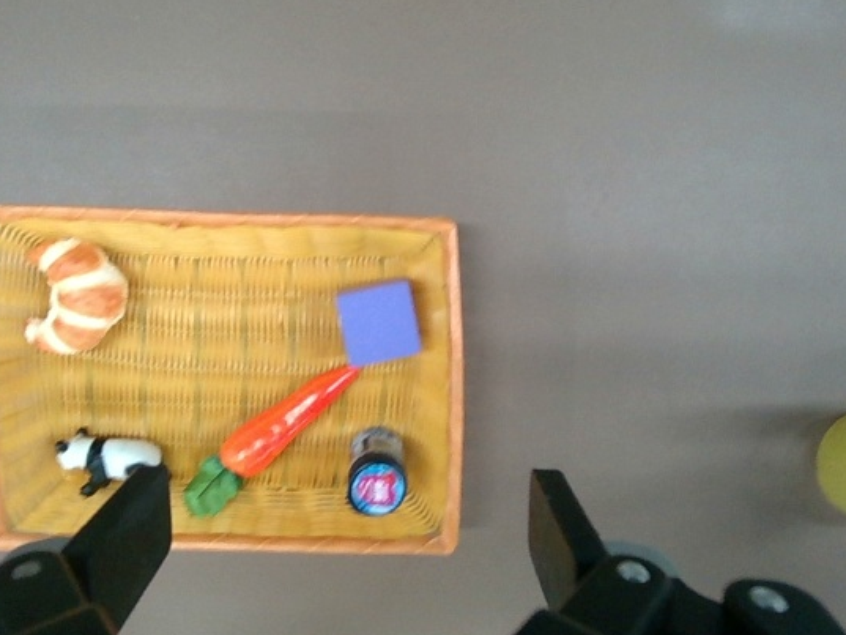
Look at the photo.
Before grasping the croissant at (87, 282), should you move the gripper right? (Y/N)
N
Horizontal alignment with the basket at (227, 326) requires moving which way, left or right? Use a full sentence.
Measured against the claw, the basket at (227, 326) lies left.
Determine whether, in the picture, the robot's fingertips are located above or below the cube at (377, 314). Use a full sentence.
The robot's fingertips appear below the cube at (377, 314) in the picture.
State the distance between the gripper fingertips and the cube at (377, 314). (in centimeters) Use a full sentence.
The distance separating the cube at (377, 314) from the fingertips is 34 centimetres.
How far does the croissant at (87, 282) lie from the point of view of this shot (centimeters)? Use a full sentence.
As far as I can tell, the croissant at (87, 282) is 50 centimetres from the camera.
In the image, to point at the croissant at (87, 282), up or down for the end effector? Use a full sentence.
Seen from the hand camera, aiming at the croissant at (87, 282) calls for a shift up.
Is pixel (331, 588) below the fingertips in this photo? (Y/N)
Y.
